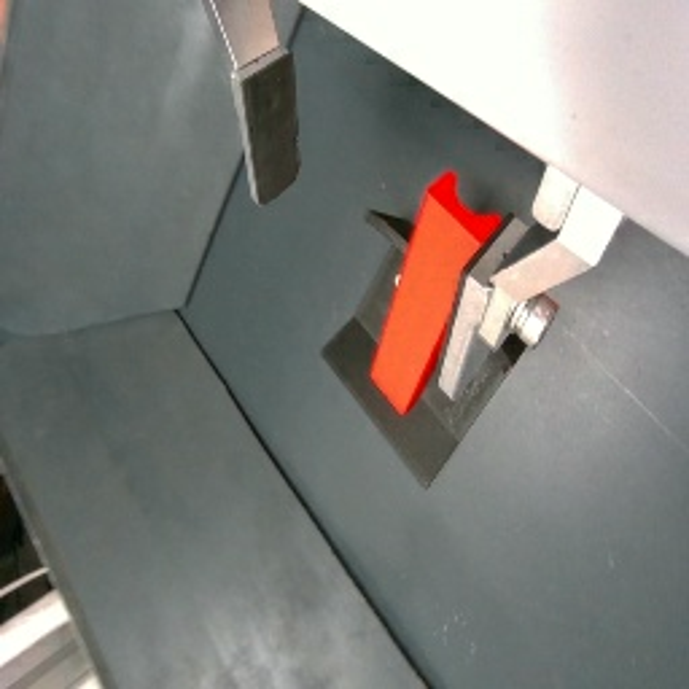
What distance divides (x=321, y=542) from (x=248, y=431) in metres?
0.114

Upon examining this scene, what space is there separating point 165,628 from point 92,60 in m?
0.389

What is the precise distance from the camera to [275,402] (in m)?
0.433

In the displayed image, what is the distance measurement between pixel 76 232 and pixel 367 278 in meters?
0.306

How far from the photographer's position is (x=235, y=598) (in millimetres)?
388

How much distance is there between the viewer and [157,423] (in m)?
0.443

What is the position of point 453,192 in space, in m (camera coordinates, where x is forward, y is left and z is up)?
(0.227, -0.063, 0.062)

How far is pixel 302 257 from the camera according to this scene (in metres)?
0.401

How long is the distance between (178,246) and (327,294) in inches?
6.92

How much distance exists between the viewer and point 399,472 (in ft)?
1.217

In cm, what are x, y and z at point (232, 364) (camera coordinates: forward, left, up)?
(45.8, 11.3, -1.6)

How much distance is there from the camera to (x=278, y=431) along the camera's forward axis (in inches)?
17.13

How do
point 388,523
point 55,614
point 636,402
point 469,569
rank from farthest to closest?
point 55,614
point 388,523
point 469,569
point 636,402

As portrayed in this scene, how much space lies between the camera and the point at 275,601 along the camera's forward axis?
0.387m

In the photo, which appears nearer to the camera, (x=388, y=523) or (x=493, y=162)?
(x=493, y=162)

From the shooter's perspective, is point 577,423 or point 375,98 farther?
point 375,98

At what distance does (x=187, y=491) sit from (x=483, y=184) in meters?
0.345

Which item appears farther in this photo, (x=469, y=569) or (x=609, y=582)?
(x=469, y=569)

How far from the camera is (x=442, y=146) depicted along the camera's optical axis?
0.327 metres

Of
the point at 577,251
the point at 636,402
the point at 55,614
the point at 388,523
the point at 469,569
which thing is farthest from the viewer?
the point at 55,614

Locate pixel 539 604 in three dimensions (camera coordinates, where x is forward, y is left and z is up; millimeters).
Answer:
(321, -157, -150)

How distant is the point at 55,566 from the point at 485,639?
40.0 cm

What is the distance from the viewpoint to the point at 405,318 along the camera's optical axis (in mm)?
282
